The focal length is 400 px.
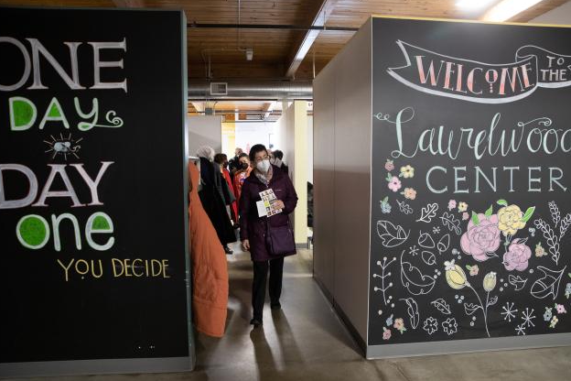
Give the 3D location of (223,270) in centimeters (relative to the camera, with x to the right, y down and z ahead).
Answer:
(-43, 56, 280)

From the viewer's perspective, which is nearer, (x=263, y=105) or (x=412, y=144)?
(x=412, y=144)

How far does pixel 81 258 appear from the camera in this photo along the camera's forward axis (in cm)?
262

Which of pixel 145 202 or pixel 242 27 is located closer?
pixel 145 202

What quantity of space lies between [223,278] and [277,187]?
100 centimetres

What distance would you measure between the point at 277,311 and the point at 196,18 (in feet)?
13.5

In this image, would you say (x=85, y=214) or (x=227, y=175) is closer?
(x=85, y=214)

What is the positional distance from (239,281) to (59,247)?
242 centimetres

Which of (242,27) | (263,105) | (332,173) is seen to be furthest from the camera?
(263,105)

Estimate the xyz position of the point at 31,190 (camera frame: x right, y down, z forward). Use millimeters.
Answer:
(-1610, -3, 2554)

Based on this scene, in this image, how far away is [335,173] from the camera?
372 centimetres

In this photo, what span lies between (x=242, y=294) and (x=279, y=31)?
411 cm

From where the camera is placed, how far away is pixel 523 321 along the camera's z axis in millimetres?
3002

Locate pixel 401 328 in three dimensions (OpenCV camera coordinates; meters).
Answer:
(0.82, 0.98, 2.87)

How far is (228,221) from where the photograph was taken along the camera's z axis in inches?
181

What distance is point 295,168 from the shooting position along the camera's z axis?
6.24m

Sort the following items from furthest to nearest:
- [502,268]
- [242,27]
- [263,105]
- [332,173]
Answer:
1. [263,105]
2. [242,27]
3. [332,173]
4. [502,268]

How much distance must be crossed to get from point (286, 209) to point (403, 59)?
1.50 meters

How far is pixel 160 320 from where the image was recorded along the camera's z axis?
2690mm

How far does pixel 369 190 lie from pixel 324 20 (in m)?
3.23

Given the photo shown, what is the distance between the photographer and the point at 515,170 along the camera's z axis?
9.57ft

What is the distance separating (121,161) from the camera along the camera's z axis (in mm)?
2586

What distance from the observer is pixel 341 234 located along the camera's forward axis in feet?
11.6
